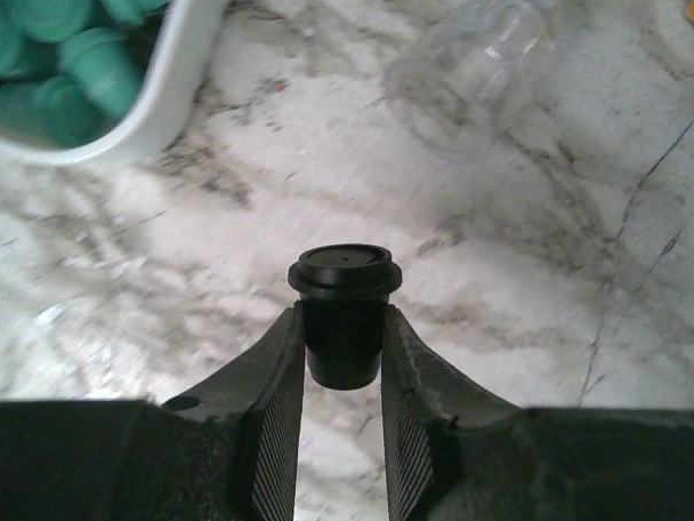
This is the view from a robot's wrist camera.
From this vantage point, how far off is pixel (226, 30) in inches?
Roughly 9.8 inches

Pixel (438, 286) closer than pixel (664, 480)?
No

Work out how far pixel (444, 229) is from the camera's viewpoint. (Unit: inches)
Roughly 9.9 inches

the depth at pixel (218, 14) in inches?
Roughly 9.2 inches

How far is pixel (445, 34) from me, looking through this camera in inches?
Roughly 8.2 inches

